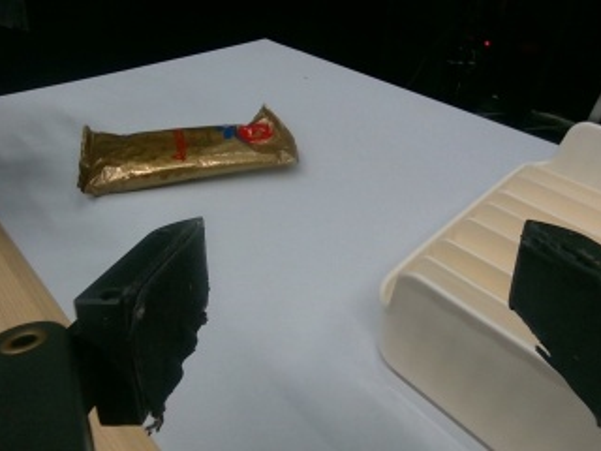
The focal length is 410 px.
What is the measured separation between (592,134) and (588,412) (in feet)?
0.781

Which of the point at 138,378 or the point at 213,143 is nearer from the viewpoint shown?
the point at 138,378

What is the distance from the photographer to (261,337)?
255 millimetres

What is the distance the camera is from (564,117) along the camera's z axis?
1942 mm

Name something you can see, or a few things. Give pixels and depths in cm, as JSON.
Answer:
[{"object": "tray", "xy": [502, 273], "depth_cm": 21.9}, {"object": "packet", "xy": [188, 147], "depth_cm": 38.1}]

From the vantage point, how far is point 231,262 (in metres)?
0.306

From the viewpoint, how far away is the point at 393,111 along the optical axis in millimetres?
522

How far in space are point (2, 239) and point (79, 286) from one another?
0.108m

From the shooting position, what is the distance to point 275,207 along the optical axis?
1.176 feet

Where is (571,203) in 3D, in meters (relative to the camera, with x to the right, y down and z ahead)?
(0.188, -0.015, 0.273)

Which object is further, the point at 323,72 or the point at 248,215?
the point at 323,72

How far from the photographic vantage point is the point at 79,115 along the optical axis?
485 millimetres

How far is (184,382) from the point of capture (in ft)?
0.759

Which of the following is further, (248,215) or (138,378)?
(248,215)

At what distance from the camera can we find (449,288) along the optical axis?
0.213m

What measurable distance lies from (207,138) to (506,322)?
301 millimetres

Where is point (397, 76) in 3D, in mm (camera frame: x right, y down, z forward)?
(395, -609, 1643)

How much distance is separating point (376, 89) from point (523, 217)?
14.65 inches
